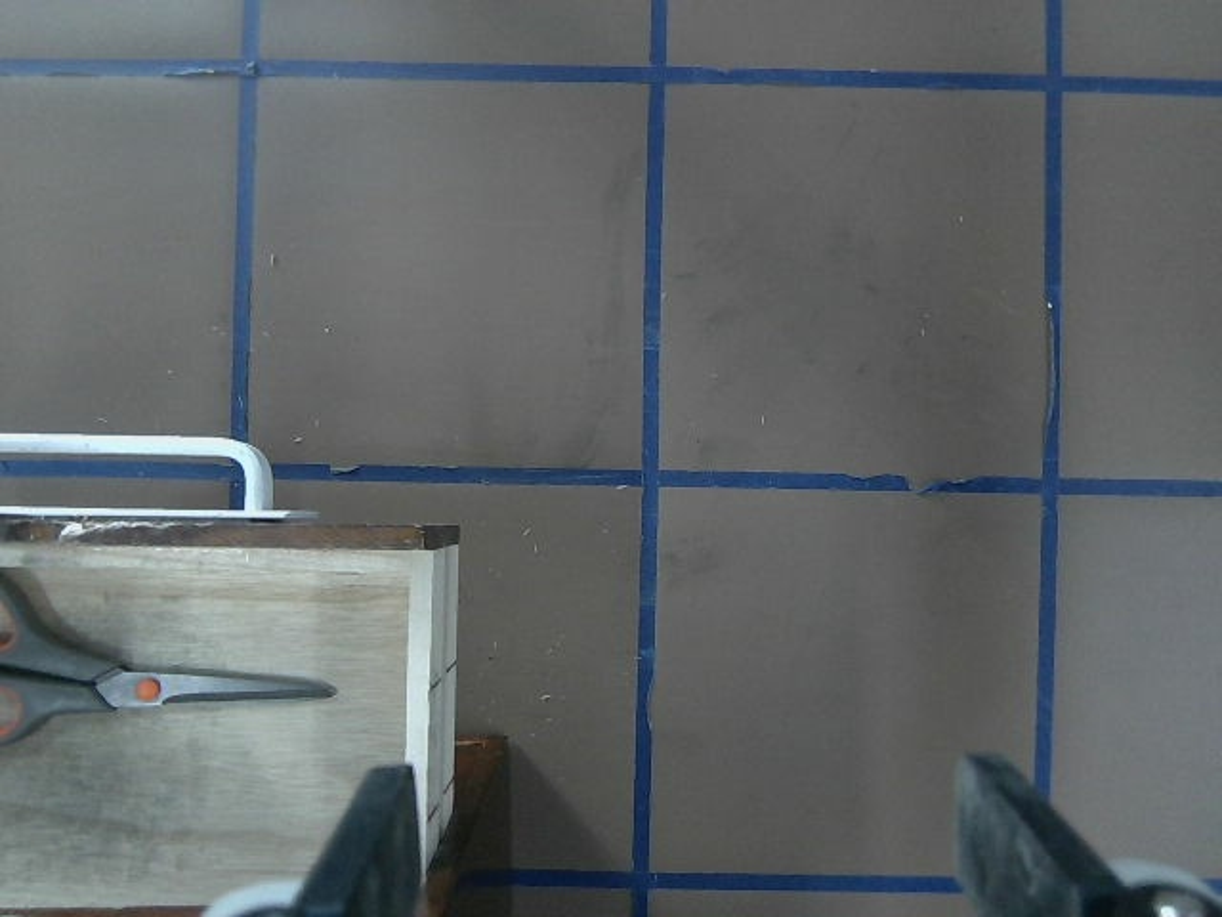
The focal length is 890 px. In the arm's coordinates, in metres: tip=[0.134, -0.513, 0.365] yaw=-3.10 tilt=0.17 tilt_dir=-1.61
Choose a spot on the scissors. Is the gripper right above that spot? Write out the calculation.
Scissors: pixel (52, 677)
Spot straight below the gripper: (633, 598)
Gap right in the image ≈ -0.262 m
Gap up in the image ≈ -0.018 m
Image right, in the arm's axes = (cos(yaw), sin(yaw)) = (cos(-3.10), sin(-3.10)) = (-0.999, -0.042)
Image up, in the arm's axes = (-sin(yaw), cos(yaw)) = (0.042, -0.999)
Move = gap right × image right + gap up × image up = -0.262 × (-0.999, -0.042) + (-0.018) × (0.042, -0.999) = (0.261, 0.029) m
Goal = tip + move = (0.134, -0.513) + (0.261, 0.029) = (0.395, -0.484) m
Distance to move = √(0.261² + 0.029²) = 0.263 m
Lined up (within 0.02 m)? 0.263 ≥ 0.02, so no
